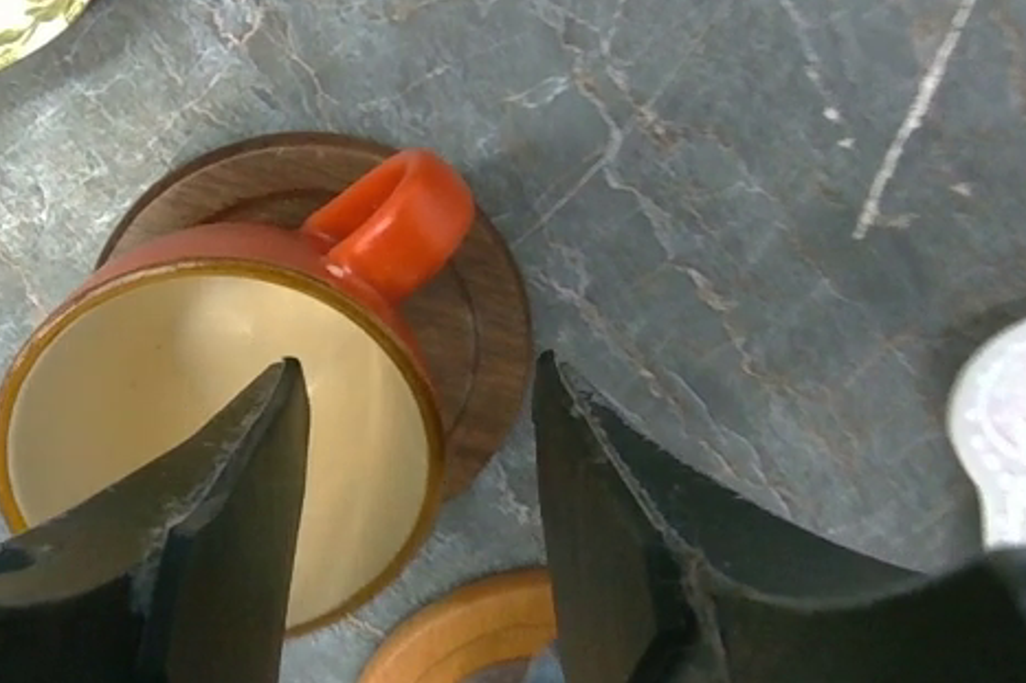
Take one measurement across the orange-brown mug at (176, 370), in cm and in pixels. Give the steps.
Actual span ≈ 5.7 cm
Edge pixels: (20, 352), (437, 401)
Span in pixels = √((437 - 20)² + (401 - 352)²) = 420 px
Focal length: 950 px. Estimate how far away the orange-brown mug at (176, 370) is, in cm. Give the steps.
Depth = focal length · actual span / span in pixels = 950 · 5.7 / 420 = 12.9 cm
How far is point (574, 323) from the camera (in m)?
0.201
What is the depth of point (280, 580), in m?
0.117
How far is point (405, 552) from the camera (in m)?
0.144
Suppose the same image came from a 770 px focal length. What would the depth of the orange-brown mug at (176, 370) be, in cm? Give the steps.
Depth = focal length · actual span / span in pixels = 770 · 5.7 / 420 = 10.4 cm
